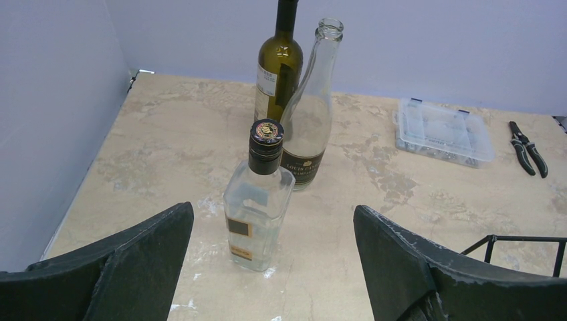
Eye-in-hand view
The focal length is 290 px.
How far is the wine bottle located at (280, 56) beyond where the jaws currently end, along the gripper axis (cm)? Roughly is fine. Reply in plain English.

Ignoring sideways offset, the wine bottle located at (280, 56) is ahead of the fingertips along the approach axis by 34cm.

